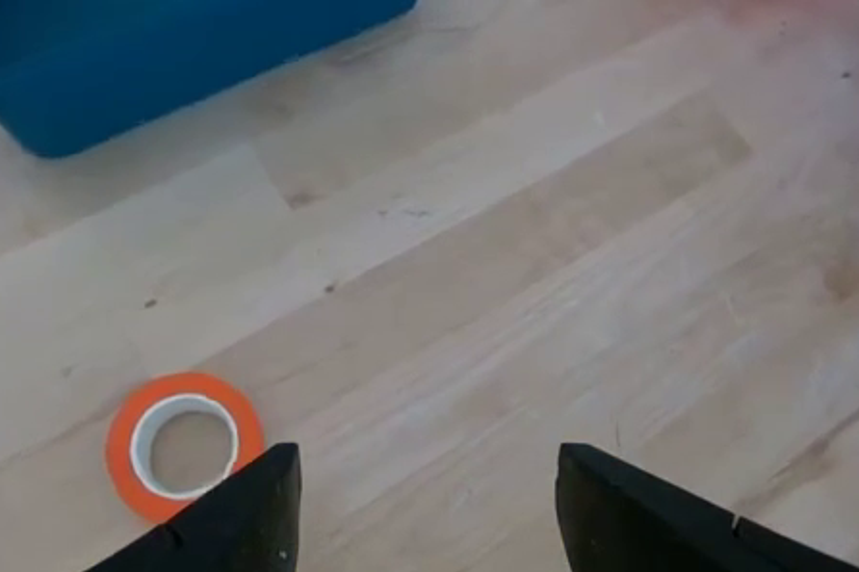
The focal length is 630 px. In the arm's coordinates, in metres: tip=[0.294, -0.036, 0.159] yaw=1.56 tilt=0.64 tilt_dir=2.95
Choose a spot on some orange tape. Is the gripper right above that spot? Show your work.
Orange tape: at (182, 393)
Spot straight below the gripper: (337, 504)
Offset right in the picture: about -0.066 m
Offset up in the picture: about 0.043 m
Picture right, in the arm's axes = (cos(yaw), sin(yaw)) = (cos(1.56), sin(1.56)) = (0.011, 1.000)
Picture up, in the arm's axes = (-sin(yaw), cos(yaw)) = (-1.000, 0.011)
Move = offset right * picture right + offset up * picture up = -0.066 * (0.011, 1.000) + 0.043 * (-1.000, 0.011) = (-0.044, -0.066) m
Goal = tip + move = (0.294, -0.036) + (-0.044, -0.066) = (0.250, -0.102) m
Distance to move = sqrt((-0.044)^2 + (-0.066)^2) = 0.079 m
Lined up (within 0.02 m)? 0.079 >= 0.02, so no
